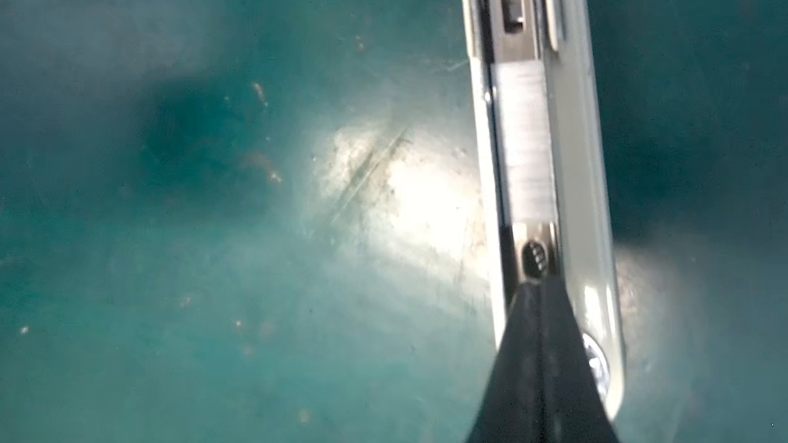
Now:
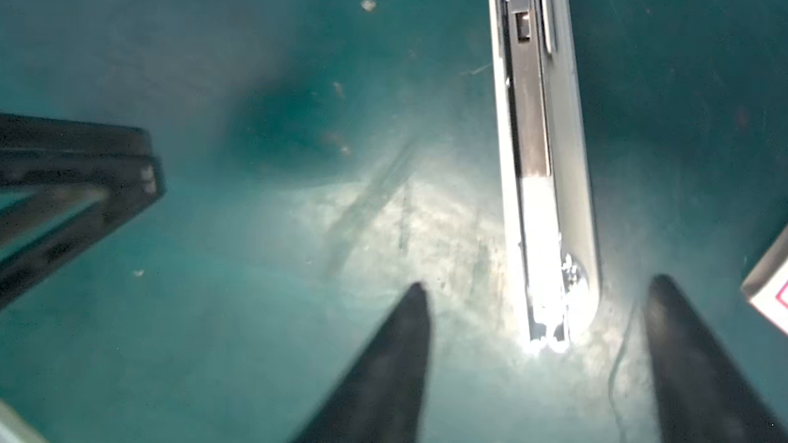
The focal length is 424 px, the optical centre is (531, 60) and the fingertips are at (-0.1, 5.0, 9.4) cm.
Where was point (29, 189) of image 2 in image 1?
out of view
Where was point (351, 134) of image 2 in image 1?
[283, 155]
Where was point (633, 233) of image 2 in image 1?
[682, 299]
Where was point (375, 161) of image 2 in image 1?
[319, 191]
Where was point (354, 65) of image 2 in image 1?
[279, 58]
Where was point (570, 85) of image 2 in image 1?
[584, 91]
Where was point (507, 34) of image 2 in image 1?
[487, 17]
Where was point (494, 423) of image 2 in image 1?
out of view
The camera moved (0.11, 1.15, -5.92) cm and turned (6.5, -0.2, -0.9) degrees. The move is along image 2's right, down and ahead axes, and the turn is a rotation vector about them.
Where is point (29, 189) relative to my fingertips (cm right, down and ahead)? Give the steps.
Same point in image 1: out of view, so can't triangulate
Estimated depth ≈ 11.9 cm
Right of the camera ≈ -14.1 cm
Down from the camera ≈ 3.4 cm
Offset = (right, down, depth) - fingertips = (-14.1, 3.4, 11.9) - (-0.1, 5.0, 9.4) = (-14.0, -1.6, 2.5) cm
If I closed now, would that point be between the fingertips? no
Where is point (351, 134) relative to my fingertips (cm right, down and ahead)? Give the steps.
Same point in image 1: (283, 155)
Lens distortion: small
Without the rotation = (283, 155) rotated by (-6.5, 0.2, 0.9) degrees = (275, 203)
Shift in x = 275 - 351 = -76 px
Pixels from centre = 275 - 531 = -256 px
Depth = (focal length · move right - pixels from centre · move ahead) / shift = (424 · 0.11 - (-256) · (-5.92)) / (-76) = (46.64 - 1515.52) / (-76) = -1468.88 / (-76) = 19.3 cm
Right of the camera ≈ -8.2 cm
Down from the camera ≈ 3.2 cm
Offset = (right, down, depth) - fingertips = (-8.2, 3.2, 19.3) - (-0.1, 5.0, 9.4) = (-8.1, -1.8, 9.9) cm
If I closed now, would that point be between the fingertips? no
